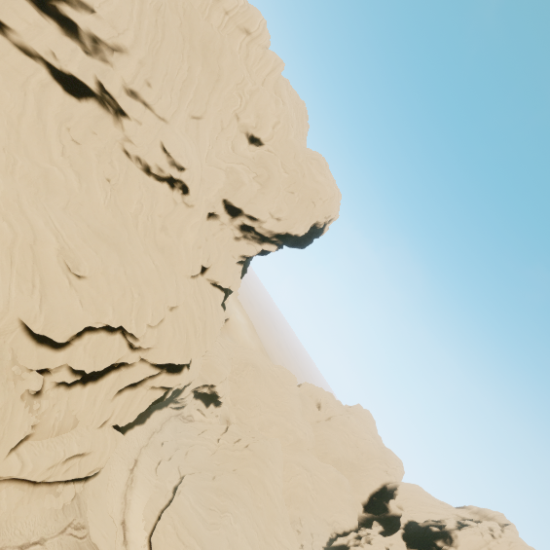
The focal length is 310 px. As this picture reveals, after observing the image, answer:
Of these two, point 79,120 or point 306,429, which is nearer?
point 79,120

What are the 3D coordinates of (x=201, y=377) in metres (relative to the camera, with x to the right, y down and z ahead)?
(-13.14, 18.09, 55.77)

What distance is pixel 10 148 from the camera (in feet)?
81.0

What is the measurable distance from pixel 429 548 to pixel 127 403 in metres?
59.8

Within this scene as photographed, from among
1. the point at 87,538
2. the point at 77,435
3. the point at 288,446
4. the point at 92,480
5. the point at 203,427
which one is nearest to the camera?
the point at 77,435

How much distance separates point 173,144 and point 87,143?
7748 millimetres

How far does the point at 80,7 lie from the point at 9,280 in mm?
22459

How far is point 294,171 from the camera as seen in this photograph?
128 feet

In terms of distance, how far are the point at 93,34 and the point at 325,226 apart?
35555 millimetres

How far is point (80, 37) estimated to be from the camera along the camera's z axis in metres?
26.2

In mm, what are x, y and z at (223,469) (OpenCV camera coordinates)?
(-7519, 28334, 45940)

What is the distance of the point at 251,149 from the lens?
129ft

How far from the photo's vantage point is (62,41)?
85.7ft

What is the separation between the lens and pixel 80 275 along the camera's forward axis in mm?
25191

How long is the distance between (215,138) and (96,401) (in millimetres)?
30286

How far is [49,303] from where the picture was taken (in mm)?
23104

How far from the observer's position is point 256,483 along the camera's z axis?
4625 centimetres

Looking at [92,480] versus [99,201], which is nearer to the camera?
[99,201]

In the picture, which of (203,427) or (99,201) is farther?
(203,427)

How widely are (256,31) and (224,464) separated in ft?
195

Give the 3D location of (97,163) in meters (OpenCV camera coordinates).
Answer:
(-16.75, -10.62, 29.43)

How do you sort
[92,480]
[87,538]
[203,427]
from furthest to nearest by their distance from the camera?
[203,427] → [92,480] → [87,538]

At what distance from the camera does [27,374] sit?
23371mm
